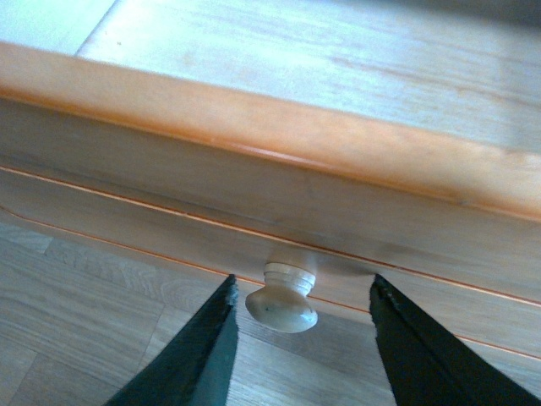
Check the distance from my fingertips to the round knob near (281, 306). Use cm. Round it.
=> I estimate 1 cm.
